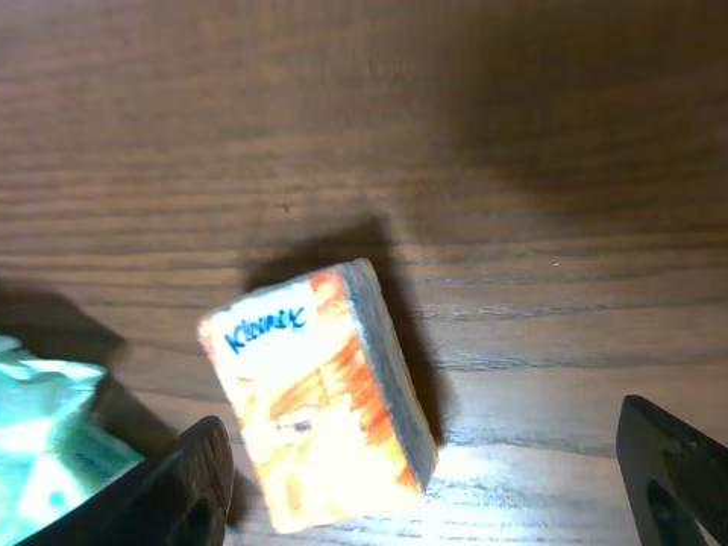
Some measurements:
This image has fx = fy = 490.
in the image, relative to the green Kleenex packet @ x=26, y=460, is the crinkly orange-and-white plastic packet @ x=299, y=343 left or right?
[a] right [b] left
a
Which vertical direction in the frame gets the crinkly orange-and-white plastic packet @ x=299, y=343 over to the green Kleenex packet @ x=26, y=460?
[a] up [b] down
b
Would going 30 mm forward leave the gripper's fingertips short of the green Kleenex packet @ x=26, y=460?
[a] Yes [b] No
a
